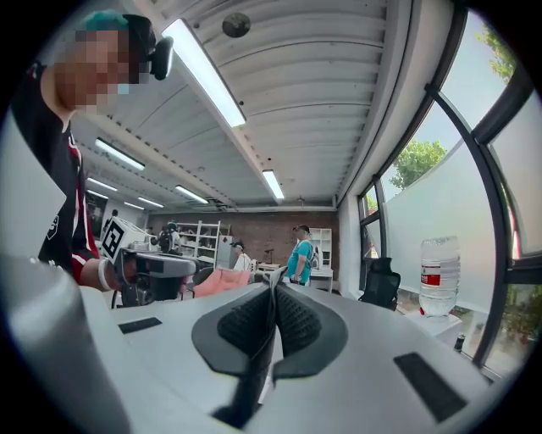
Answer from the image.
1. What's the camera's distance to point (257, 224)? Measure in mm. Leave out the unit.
5055
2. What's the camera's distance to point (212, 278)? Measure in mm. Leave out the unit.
2027
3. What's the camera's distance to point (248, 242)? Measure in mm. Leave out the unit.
4997
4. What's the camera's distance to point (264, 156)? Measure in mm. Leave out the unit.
2496
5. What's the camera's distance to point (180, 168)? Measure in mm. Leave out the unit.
2901
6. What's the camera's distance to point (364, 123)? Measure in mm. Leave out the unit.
1406
